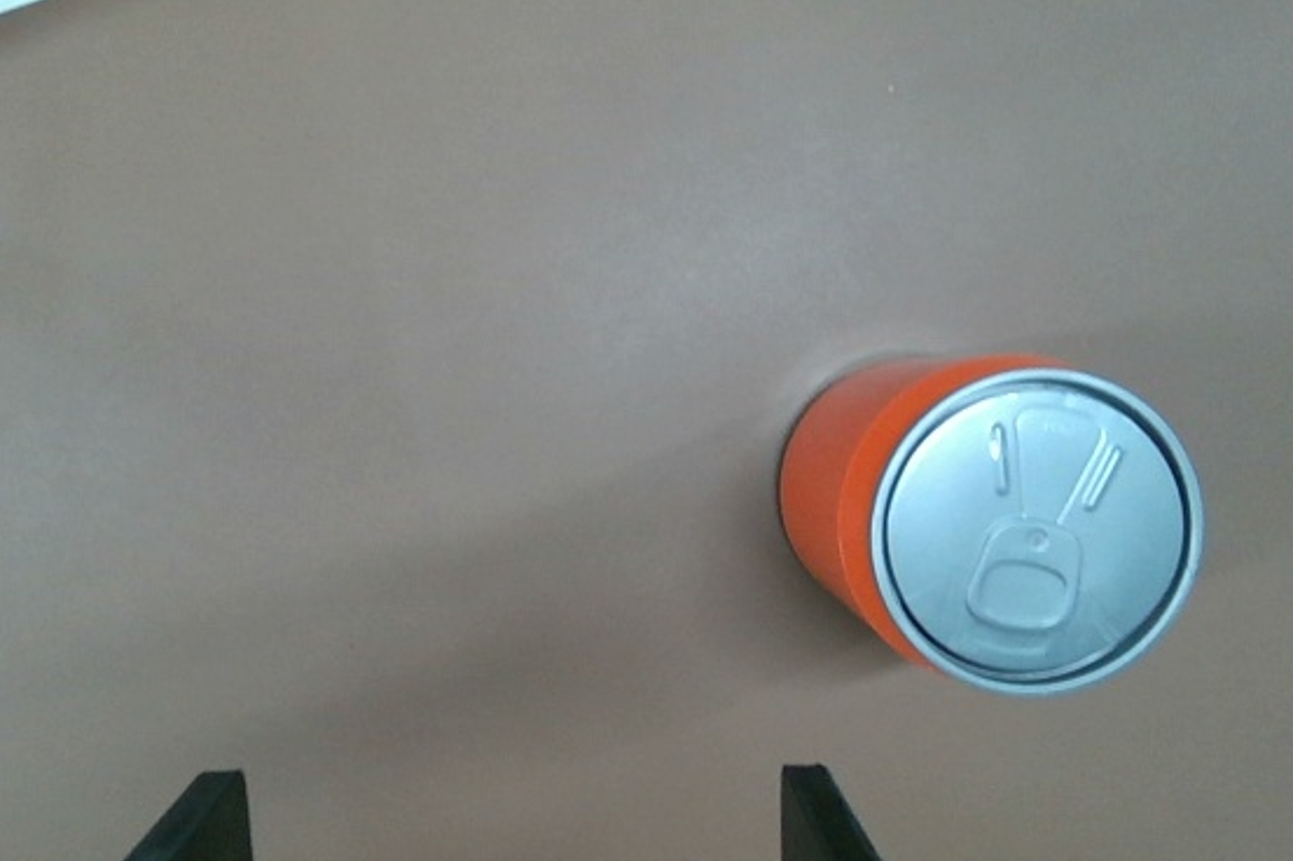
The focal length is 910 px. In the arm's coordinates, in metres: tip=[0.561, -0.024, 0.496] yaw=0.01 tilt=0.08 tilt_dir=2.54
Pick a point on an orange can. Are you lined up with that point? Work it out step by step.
Orange can: at (999, 506)
Going straight down, the gripper lands at: (603, 485)
Gap right in the image ≈ 0.209 m
Gap up in the image ≈ 0.008 m, after correcting for the viewing angle (in raw pixels, the point is below the landing spot)
Image right, in the arm's axes = (cos(yaw), sin(yaw)) = (cos(0.01), sin(0.01)) = (1.000, 0.010)
Image up, in the arm's axes = (-sin(yaw), cos(yaw)) = (-0.010, 1.000)
Move = gap right · image right + gap up · image up = 0.209 · (1.000, 0.010) + 0.008 · (-0.010, 1.000) = (0.209, 0.010) m
Goal = tip + move = (0.561, -0.024) + (0.209, 0.010) = (0.770, -0.014) m
Distance to move = √(0.209² + 0.010²) = 0.209 m
Lined up (within 0.02 m)? 0.209 ≥ 0.02, so no
